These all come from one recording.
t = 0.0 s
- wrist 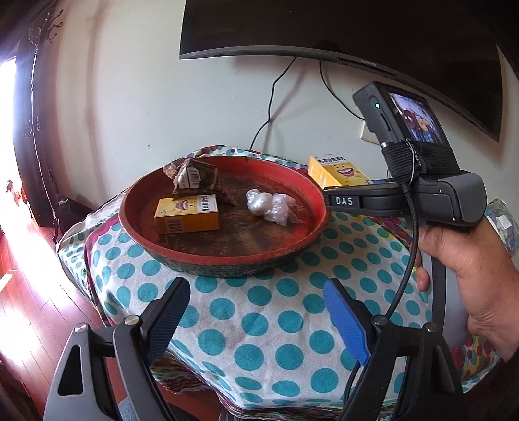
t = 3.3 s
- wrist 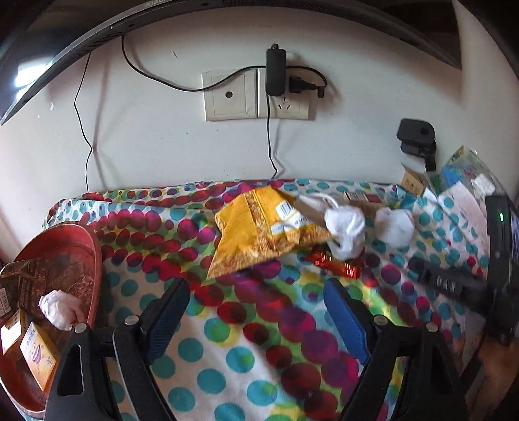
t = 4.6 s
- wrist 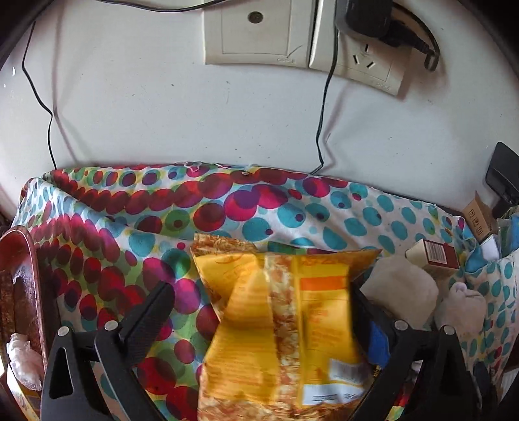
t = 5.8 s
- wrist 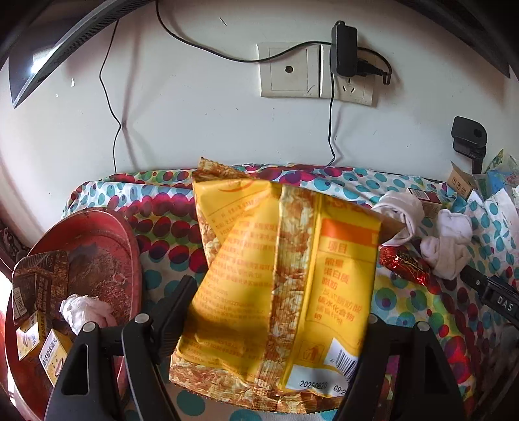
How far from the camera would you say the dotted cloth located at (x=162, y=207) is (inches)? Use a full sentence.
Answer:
The range from the camera to the dotted cloth located at (x=162, y=207) is 10 in.
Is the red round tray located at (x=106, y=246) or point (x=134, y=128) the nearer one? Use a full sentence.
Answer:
The red round tray located at (x=106, y=246) and point (x=134, y=128) differ in depth, and the closer of them is the red round tray located at (x=106, y=246).
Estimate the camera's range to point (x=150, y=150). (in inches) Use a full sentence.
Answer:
The estimated depth of point (x=150, y=150) from the camera is 13 in.
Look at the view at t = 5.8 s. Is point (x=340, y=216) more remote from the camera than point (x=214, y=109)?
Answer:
nope
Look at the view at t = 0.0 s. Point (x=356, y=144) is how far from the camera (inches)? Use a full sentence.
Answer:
The depth of point (x=356, y=144) is 18 in.
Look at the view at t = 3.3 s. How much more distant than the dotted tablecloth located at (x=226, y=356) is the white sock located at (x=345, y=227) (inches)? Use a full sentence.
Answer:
The white sock located at (x=345, y=227) is farther from the camera than the dotted tablecloth located at (x=226, y=356) by 1 in.
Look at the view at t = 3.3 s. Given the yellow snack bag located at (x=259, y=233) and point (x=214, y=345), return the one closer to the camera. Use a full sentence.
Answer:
Looking at the yellow snack bag located at (x=259, y=233) and point (x=214, y=345), the camera sits closer to point (x=214, y=345).
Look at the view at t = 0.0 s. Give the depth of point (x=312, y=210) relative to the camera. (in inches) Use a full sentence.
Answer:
Point (x=312, y=210) has a depth from the camera of 13 in.
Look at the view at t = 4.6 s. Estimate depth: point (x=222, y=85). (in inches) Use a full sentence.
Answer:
Relative to the camera, point (x=222, y=85) sits at a depth of 6 in.
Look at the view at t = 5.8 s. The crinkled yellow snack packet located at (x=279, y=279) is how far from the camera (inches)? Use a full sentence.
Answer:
The camera is separated from the crinkled yellow snack packet located at (x=279, y=279) by 3 in.
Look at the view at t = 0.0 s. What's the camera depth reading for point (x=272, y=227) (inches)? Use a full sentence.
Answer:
In camera coordinates, point (x=272, y=227) has a depth of 11 in.
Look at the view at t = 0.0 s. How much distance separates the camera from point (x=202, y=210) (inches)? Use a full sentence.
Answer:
The z-distance from the camera to point (x=202, y=210) is 10 in.
